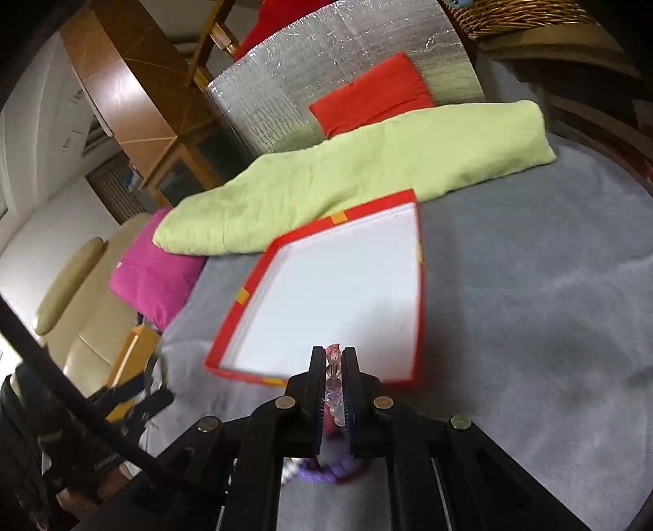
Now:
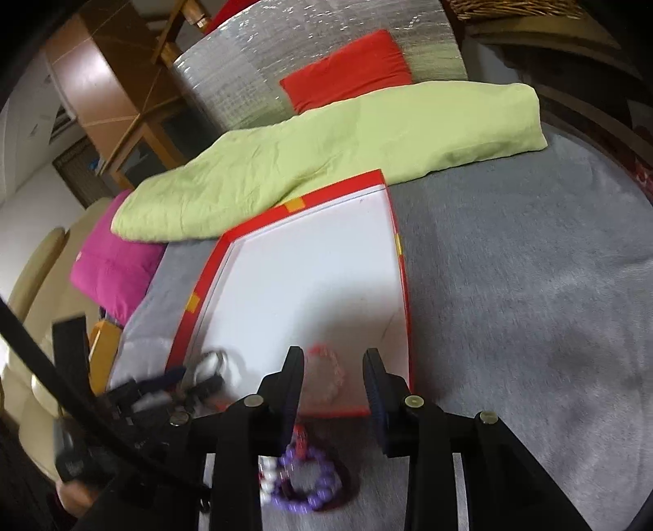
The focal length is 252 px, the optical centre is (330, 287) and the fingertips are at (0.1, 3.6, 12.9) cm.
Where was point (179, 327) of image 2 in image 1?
[220, 331]
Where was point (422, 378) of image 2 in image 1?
[434, 366]
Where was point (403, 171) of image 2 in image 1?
[424, 191]
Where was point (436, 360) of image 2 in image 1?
[447, 350]
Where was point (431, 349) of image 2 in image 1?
[442, 341]
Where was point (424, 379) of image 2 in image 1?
[435, 366]
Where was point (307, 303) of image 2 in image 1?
[340, 307]
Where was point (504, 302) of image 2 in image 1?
[509, 300]
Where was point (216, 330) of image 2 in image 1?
[255, 333]
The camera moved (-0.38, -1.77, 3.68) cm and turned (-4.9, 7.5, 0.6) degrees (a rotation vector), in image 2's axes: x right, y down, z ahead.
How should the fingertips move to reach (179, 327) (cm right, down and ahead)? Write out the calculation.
In image 1: (220, 331)
Lens distortion: too large to triangulate
Depth by eye ≈ 27.0 cm
Right of the camera ≈ -18.8 cm
Down from the camera ≈ 5.0 cm
Offset = (right, down, depth) − fingertips = (-18.8, 5.0, 27.0) − (0.1, 3.6, 12.9) = (-18.9, 1.4, 14.1) cm
If I closed now, would that point be between the fingertips? no
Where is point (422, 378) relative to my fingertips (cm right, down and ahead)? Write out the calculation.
In image 1: (434, 366)
Lens distortion: noticeable, but triangulation still works here
Corrected for the turn = (434, 366) rotated by (4.9, -7.5, -0.6) degrees = (396, 339)
Disparity in y = 339 − 378 = -39 px
Pixels from centre = 339 − 287 = 52 px
Depth = (focal length × move down − pixels from centre × move ahead) ÷ disparity = (252 × (-1.77) − 52 × 3.68) ÷ (-39) = (-446.04 − 191.36) ÷ (-39) = -637.4 ÷ (-39) = 16.3 cm
Right of the camera ≈ 6.6 cm
Down from the camera ≈ 6.5 cm
Offset = (right, down, depth) − fingertips = (6.6, 6.5, 16.3) − (0.1, 3.6, 12.9) = (6.5, 2.9, 3.4) cm
If I closed now, would that point be between the fingertips? no
